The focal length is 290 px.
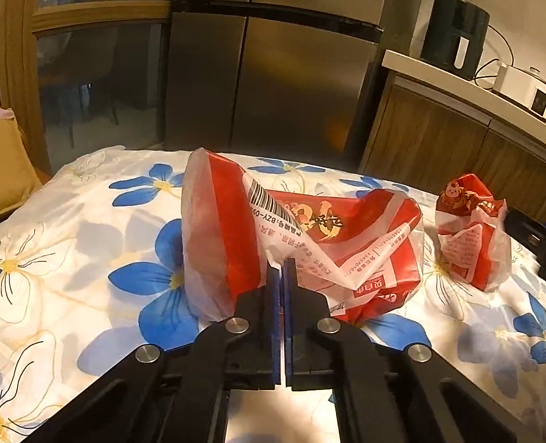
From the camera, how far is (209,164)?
12.1 centimetres

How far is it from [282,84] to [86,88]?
2.196ft

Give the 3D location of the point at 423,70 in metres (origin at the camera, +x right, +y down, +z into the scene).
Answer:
(0.393, -0.389, 0.607)

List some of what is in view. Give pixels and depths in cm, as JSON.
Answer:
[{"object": "flowered tablecloth", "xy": [49, 267], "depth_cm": 15.4}]

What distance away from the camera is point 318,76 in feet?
2.156

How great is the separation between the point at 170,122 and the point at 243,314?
109.9cm

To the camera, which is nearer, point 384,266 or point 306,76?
point 384,266

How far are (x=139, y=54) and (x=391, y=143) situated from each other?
93.2cm

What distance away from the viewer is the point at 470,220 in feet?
0.687

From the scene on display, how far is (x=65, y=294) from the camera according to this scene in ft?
0.468

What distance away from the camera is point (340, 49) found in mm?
594

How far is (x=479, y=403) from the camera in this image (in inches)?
1.74

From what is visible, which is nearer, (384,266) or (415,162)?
(384,266)

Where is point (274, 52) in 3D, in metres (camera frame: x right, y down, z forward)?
(0.001, -0.448, 0.678)

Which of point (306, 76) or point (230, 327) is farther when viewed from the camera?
point (306, 76)

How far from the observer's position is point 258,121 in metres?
0.815

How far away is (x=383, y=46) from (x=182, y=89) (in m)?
0.685

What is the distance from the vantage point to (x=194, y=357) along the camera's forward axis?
0.069 meters
